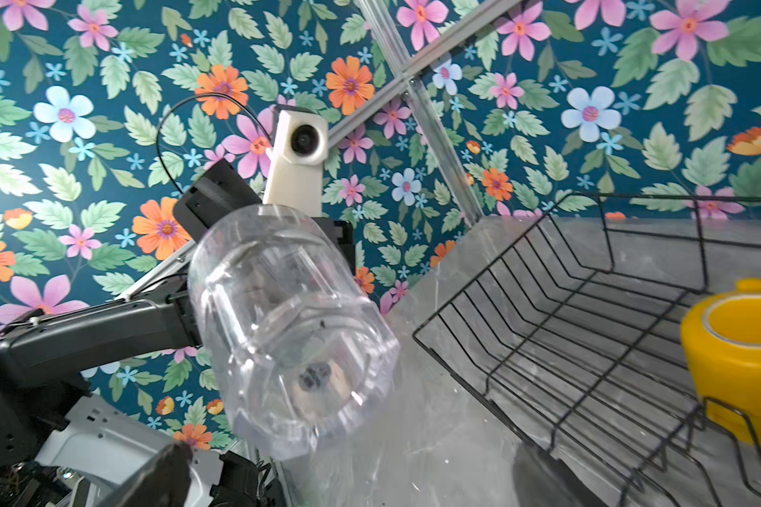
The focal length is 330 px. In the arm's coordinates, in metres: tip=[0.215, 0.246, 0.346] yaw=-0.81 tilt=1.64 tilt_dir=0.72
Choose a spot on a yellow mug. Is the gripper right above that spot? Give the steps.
Yellow mug: at (735, 326)
Spot straight below the gripper: below the image
Gap right in the image ≈ 0.226 m
Gap up in the image ≈ 0.146 m
Image right, in the arm's axes = (cos(yaw), sin(yaw)) = (cos(-0.81), sin(-0.81)) = (0.689, -0.724)
Image up, in the arm's axes = (-sin(yaw), cos(yaw)) = (0.724, 0.689)
Move = gap right × image right + gap up × image up = 0.226 × (0.689, -0.724) + 0.146 × (0.724, 0.689) = (0.261, -0.063) m
Goal = tip + move = (0.215, 0.246) + (0.261, -0.063) = (0.476, 0.183) m
Distance to move = √(0.261² + (-0.063)²) = 0.268 m
Lined up (within 0.02 m)? 0.268 ≥ 0.02, so no
